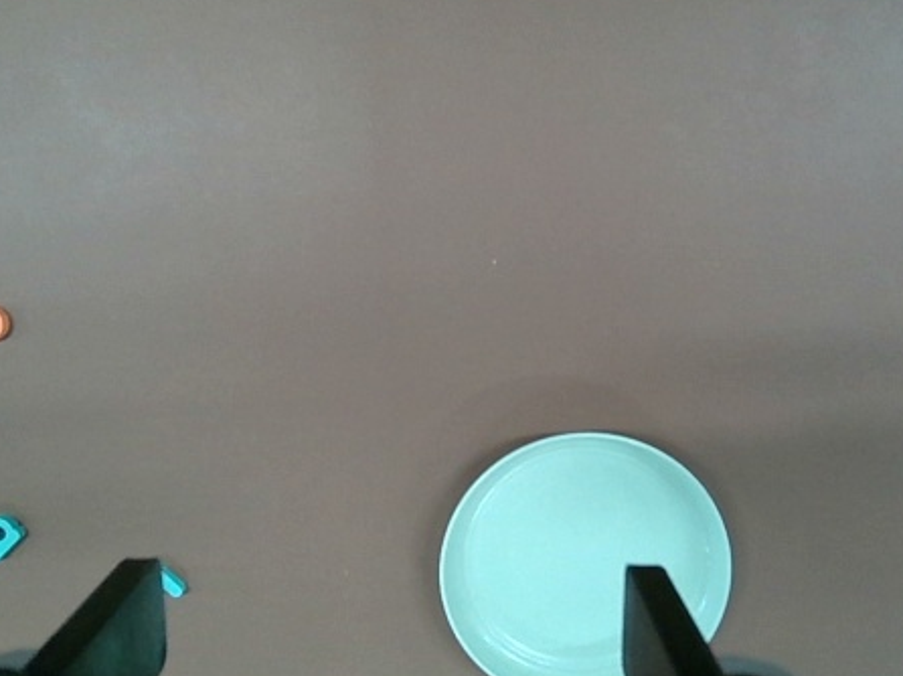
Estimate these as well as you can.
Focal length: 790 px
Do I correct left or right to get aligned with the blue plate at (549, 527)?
right
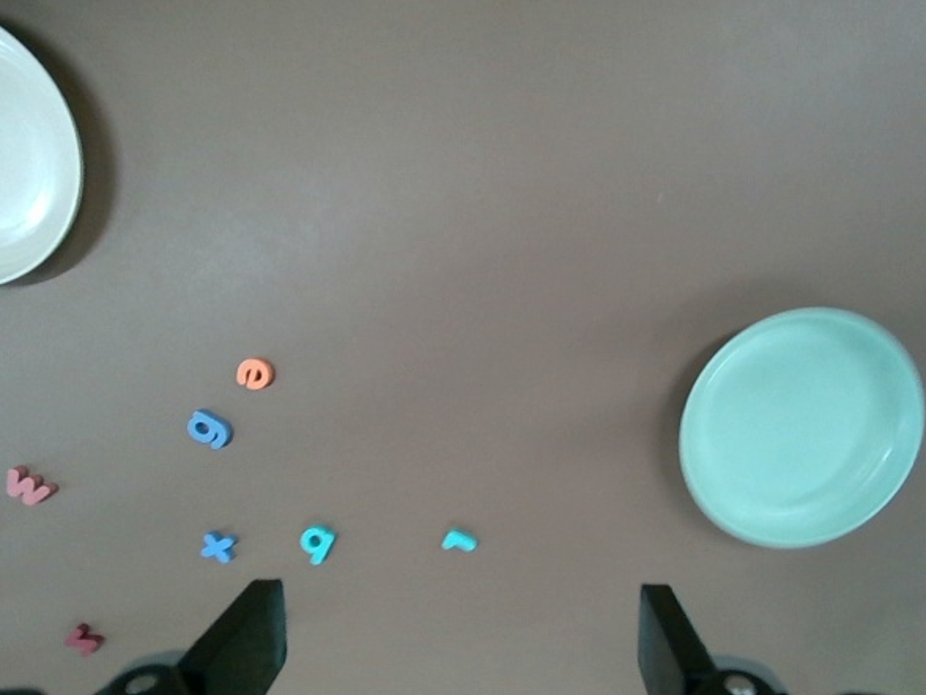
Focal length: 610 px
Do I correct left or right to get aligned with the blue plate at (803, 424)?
right
